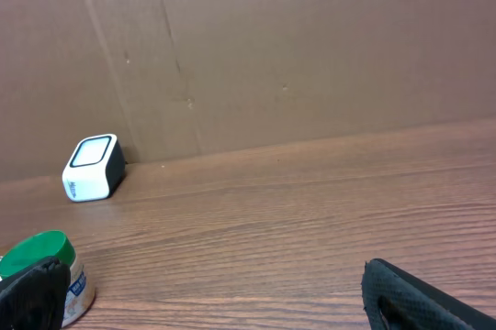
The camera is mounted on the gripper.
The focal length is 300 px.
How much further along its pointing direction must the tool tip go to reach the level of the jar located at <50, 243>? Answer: Approximately 17.5 cm.
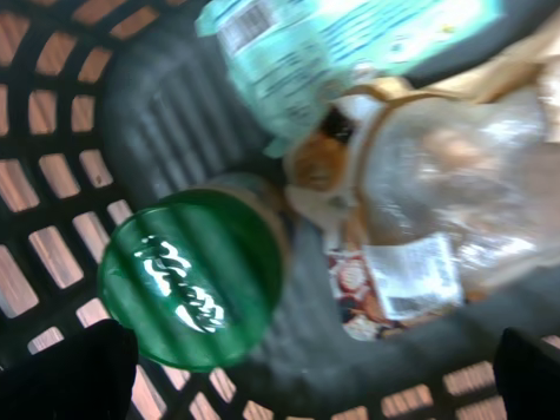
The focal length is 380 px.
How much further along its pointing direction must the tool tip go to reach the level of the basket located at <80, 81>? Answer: Approximately 11.7 cm.
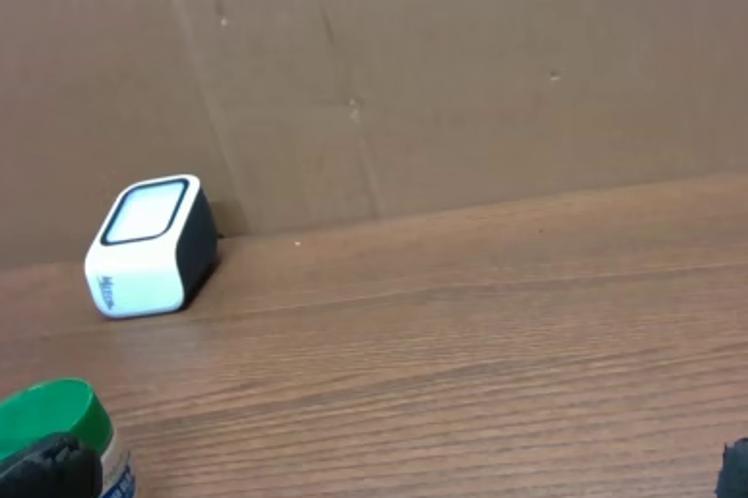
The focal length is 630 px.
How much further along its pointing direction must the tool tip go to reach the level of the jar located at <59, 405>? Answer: Approximately 17.5 cm.
